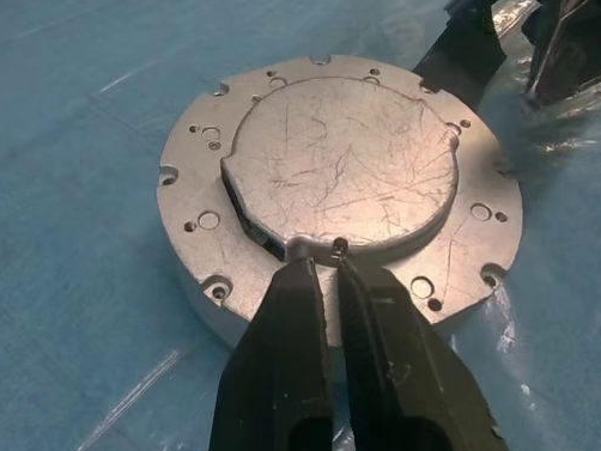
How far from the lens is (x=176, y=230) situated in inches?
4.48

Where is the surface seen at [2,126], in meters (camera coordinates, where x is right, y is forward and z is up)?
(-0.118, 0.180, 0.040)

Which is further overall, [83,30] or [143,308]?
[83,30]

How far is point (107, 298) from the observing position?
140 mm

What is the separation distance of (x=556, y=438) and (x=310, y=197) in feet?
0.296

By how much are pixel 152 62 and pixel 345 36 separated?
0.096 m

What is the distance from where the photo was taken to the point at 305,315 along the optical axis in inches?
2.89

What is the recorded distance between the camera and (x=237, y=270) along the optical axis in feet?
0.357

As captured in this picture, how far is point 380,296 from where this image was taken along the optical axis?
0.081 meters

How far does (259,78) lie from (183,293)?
0.070 meters

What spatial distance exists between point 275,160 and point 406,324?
62 mm

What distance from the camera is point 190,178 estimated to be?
122mm

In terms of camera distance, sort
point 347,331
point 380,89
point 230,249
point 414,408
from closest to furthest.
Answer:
point 414,408, point 347,331, point 230,249, point 380,89

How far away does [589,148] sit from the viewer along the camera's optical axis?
7.72 inches

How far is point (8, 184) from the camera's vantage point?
0.164 meters

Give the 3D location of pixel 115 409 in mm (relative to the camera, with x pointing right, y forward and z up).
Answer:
(-49, 122, -50)

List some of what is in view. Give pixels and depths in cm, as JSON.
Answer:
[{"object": "scratched raised lid", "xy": [350, 175], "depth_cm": 12.0}]

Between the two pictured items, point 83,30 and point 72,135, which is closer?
point 72,135
